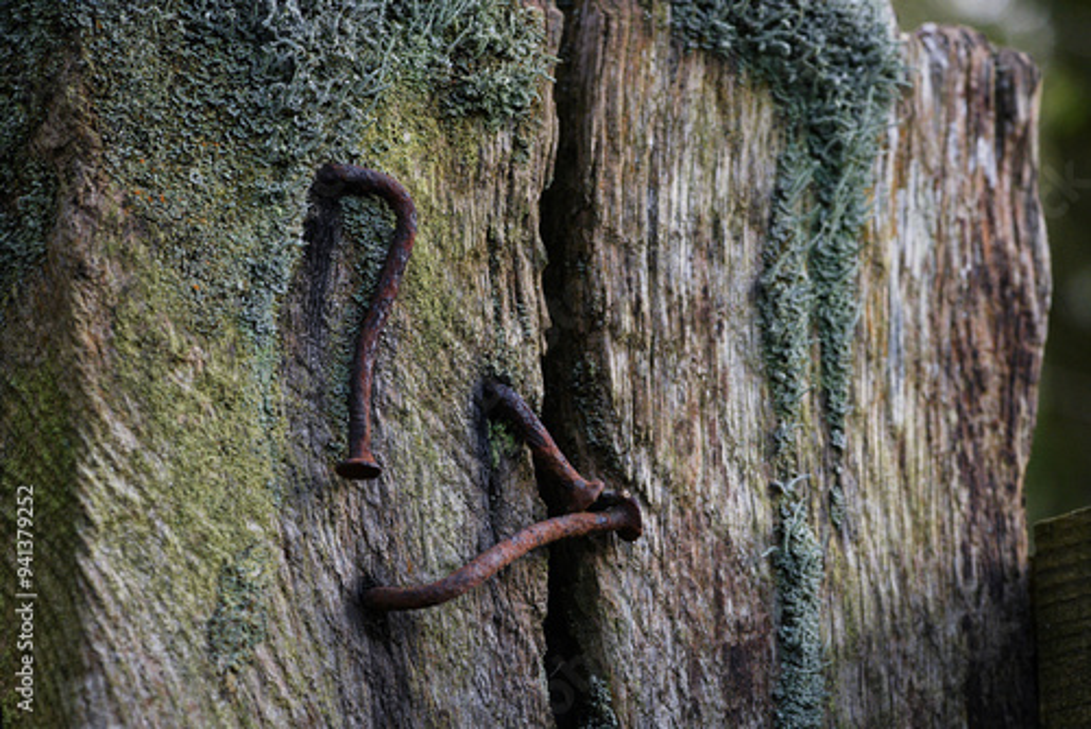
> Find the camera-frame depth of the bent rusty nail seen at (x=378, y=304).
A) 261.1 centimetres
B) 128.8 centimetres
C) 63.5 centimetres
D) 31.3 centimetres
D)
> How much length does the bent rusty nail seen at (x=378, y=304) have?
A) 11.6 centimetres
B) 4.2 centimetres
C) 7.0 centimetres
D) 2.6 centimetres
C)
